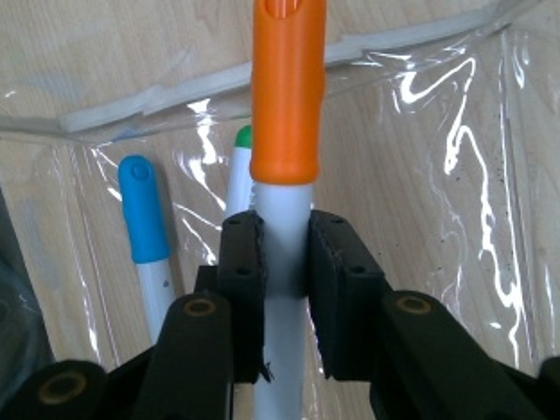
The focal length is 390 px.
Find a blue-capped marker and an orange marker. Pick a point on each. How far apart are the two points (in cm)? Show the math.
Blue-capped marker: at (142, 210), depth ≈ 17.0 cm
Orange marker: at (289, 20), depth ≈ 8.8 cm
Gap in the image plane ≈ 7.0 cm
Depth gap = 17.0 - 8.8 = 8.2 cm
Straight-line distance = sqrt(gap in the image plane^2 + depth gap^2) = sqrt(7.0^2 + 8.2^2) = 10.8 cm
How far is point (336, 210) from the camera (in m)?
0.175
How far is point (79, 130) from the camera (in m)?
0.182
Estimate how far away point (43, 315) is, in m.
0.197
